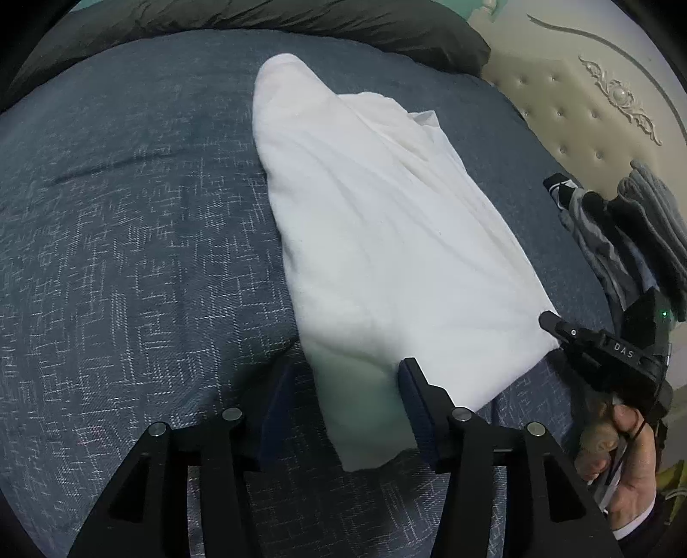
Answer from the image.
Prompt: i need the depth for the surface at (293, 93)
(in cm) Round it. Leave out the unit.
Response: 20

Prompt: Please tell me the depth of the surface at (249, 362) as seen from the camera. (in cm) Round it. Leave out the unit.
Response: 13

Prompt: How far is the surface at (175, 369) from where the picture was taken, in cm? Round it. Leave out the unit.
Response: 11

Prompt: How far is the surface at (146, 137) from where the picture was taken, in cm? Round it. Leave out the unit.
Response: 17

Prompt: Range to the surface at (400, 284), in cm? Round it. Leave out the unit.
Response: 16

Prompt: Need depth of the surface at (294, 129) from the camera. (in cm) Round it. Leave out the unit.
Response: 19

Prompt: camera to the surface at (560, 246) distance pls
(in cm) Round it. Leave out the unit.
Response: 33

